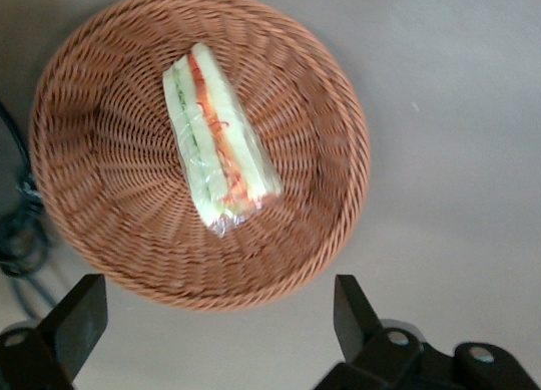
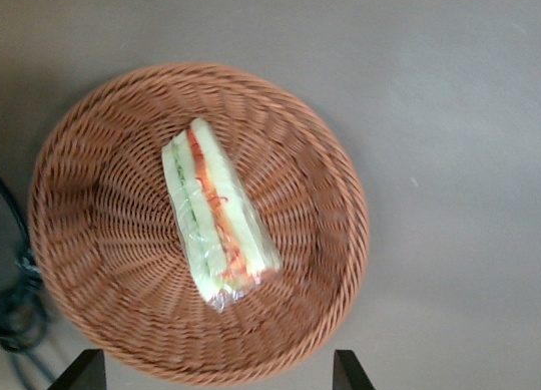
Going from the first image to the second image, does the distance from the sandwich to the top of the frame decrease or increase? increase
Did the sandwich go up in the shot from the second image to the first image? yes
